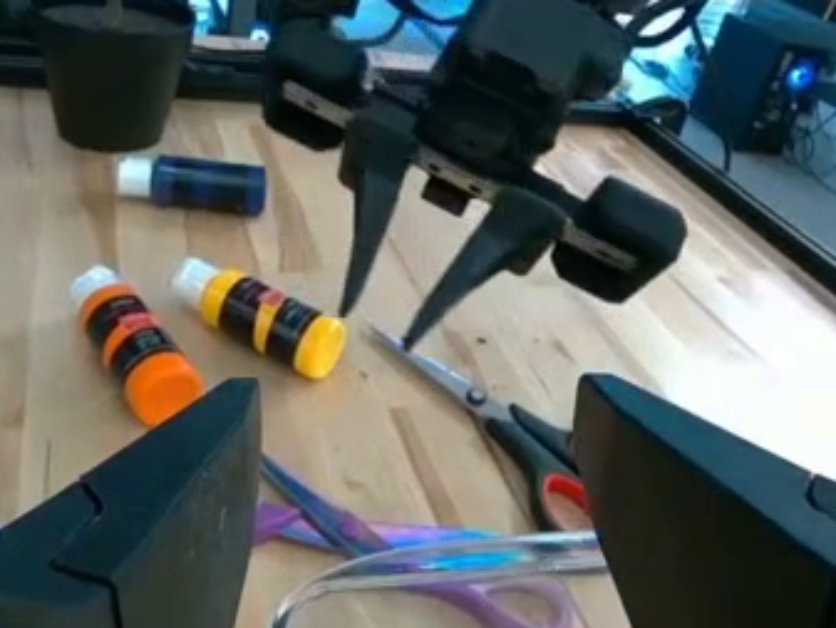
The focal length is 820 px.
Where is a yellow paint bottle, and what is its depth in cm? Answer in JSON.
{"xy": [274, 323], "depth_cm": 42.6}
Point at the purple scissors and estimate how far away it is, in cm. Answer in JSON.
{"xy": [472, 596], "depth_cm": 32.9}
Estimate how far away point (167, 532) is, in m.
0.069
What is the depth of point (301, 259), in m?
0.533
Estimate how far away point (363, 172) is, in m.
0.335
